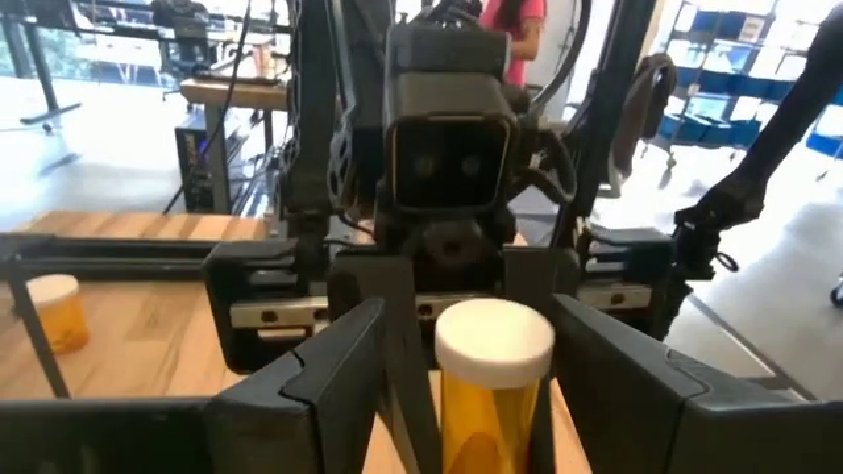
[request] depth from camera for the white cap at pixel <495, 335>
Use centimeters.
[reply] 9.0 centimetres
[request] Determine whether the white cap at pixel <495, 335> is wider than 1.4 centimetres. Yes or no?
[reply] Yes
